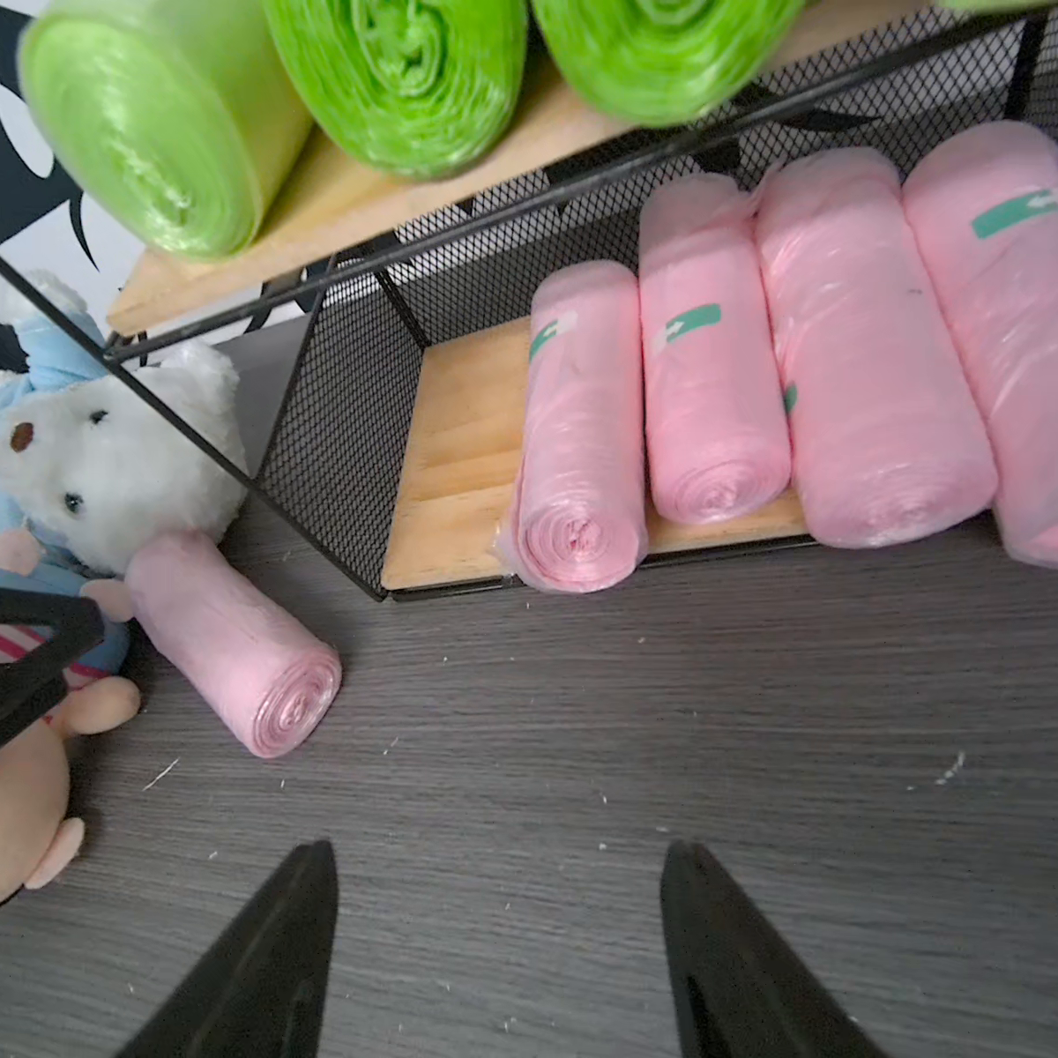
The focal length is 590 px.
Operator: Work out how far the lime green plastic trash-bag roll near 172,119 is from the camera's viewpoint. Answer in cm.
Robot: 12.0
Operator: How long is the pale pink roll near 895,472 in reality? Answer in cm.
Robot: 14.2
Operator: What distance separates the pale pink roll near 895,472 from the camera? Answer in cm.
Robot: 16.9
